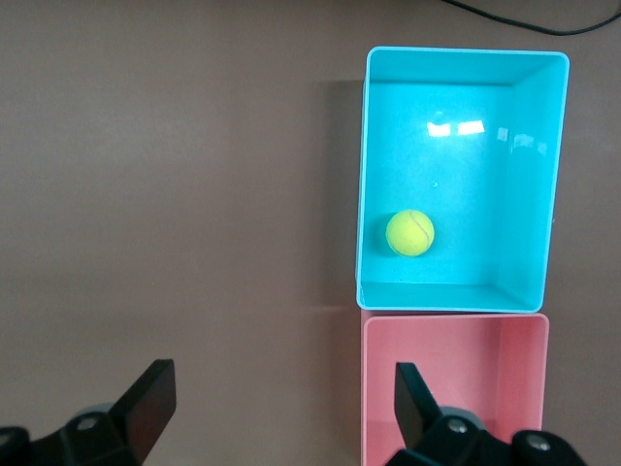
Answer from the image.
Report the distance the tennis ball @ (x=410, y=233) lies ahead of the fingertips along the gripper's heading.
Roughly 13.5 in.
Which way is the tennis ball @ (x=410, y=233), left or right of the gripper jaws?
Right.
